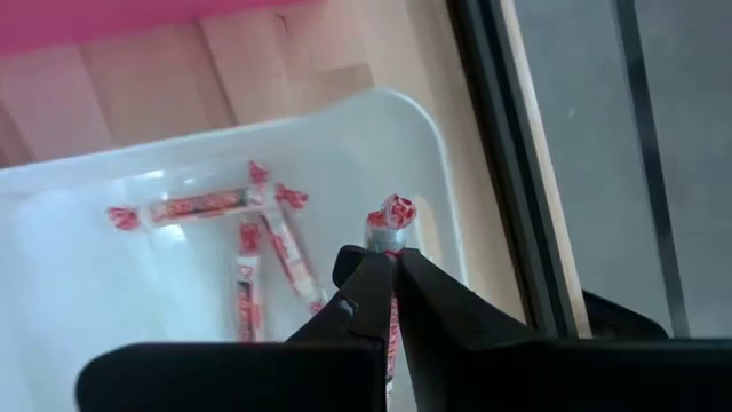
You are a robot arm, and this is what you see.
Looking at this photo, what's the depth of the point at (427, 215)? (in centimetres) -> 21 centimeters
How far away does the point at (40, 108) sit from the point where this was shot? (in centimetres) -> 17 centimeters
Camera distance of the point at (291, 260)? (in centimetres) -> 18 centimeters
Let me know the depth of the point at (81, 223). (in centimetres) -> 17 centimeters
